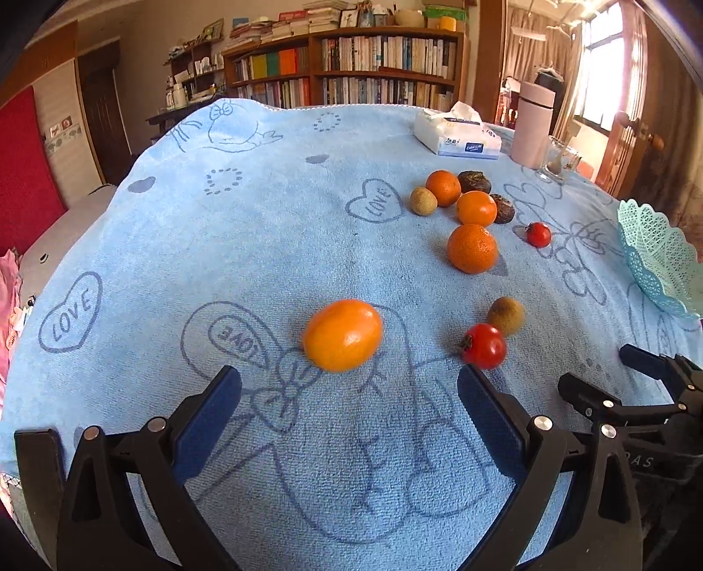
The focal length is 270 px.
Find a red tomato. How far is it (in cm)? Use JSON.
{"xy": [484, 345], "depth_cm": 13.7}
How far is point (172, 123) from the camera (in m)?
2.035
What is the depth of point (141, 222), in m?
0.199
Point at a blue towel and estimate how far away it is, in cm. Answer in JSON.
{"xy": [257, 215], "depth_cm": 24.6}
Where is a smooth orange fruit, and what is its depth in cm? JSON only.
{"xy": [342, 336], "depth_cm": 13.2}
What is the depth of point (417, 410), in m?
0.130
